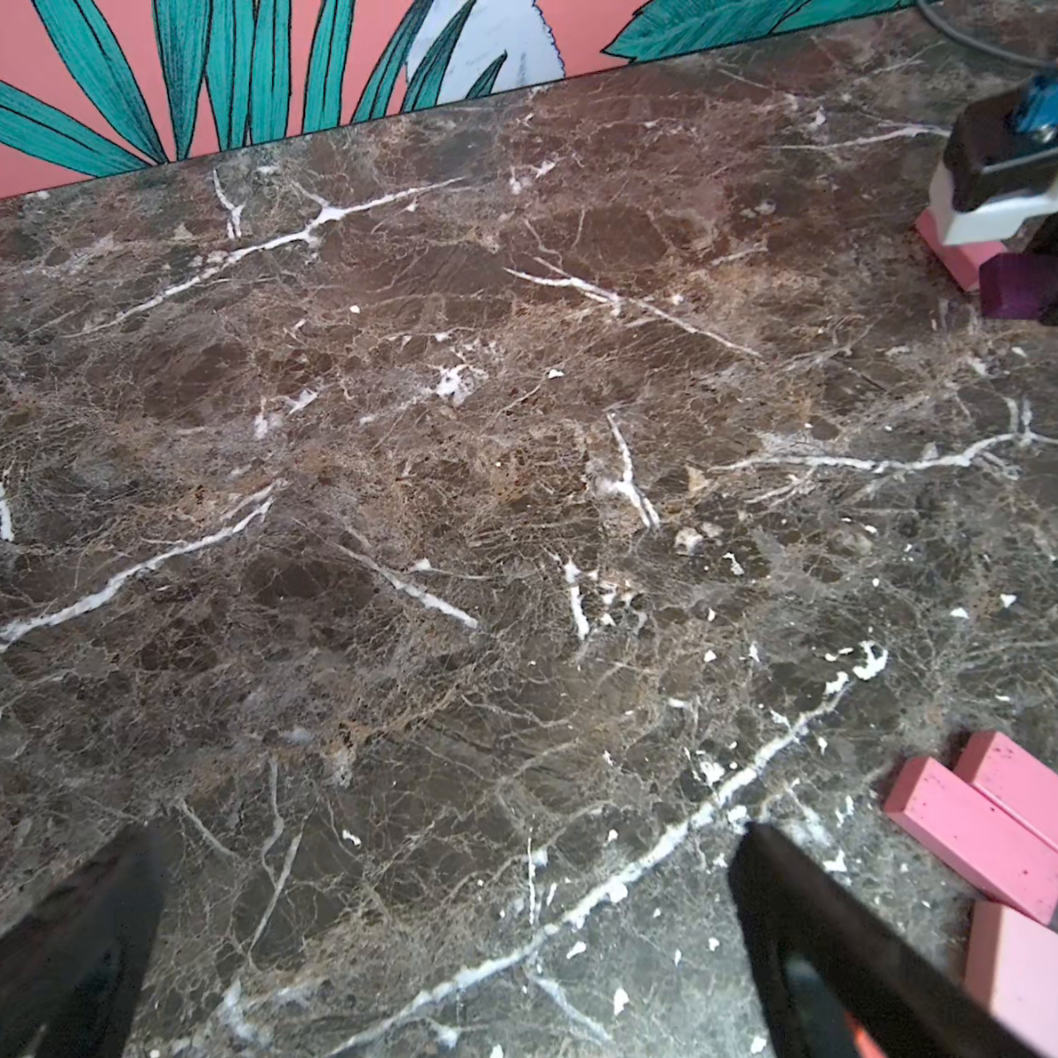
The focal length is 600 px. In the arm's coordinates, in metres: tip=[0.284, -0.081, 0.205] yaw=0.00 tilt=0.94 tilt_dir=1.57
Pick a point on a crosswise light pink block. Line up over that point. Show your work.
Crosswise light pink block: pixel (1024, 965)
Spot straight below the gripper: (445, 849)
Error right in the image ≈ 0.226 m
Error up in the image ≈ -0.039 m
Image right, in the arm's axes = (cos(yaw), sin(yaw)) = (cos(0.00), sin(0.00)) = (1.000, 0.000)
Image up, in the arm's axes = (-sin(yaw), cos(yaw)) = (0.000, 1.000)
Move = error right × image right + error up × image up = 0.226 × (1.000, 0.000) + (-0.039) × (0.000, 1.000) = (0.226, -0.039) m
Goal = tip + move = (0.284, -0.081) + (0.226, -0.039) = (0.510, -0.120) m
Distance to move = √(0.226² + (-0.039)²) = 0.229 m
Lined up before the move (within 0.02 m)? 0.229 ≥ 0.02, so no
